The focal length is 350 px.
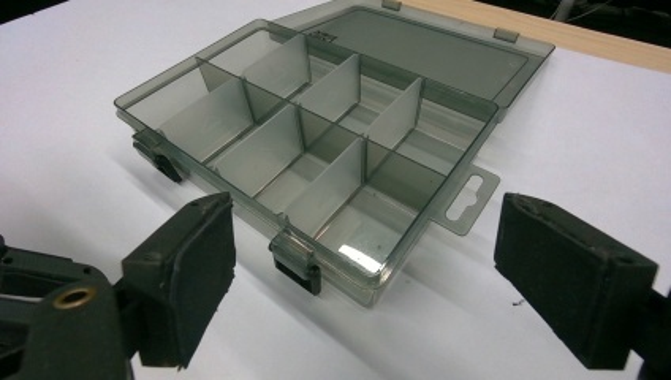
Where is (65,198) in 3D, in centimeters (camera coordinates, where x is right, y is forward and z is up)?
(-17.3, 21.9, -0.6)

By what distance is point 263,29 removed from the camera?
0.895 feet

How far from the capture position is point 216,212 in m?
0.084

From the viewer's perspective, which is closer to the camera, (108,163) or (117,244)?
(117,244)

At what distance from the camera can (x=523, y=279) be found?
0.271 ft

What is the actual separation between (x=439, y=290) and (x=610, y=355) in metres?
0.108

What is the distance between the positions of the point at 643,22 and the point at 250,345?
2.089 metres

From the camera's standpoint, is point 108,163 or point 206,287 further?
point 108,163

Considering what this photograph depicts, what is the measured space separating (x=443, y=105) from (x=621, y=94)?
15.2 centimetres

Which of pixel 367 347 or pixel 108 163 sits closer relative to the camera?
pixel 367 347

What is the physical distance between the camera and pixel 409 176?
179mm

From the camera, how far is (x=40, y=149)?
24.9cm

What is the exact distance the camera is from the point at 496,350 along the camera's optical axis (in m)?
0.153

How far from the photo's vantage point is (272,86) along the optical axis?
25.0 centimetres

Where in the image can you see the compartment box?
[333,151]

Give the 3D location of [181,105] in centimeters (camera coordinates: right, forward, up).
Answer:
(-10.9, 24.3, 6.0)

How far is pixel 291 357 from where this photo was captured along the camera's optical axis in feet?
0.511

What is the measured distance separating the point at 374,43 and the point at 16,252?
287 mm
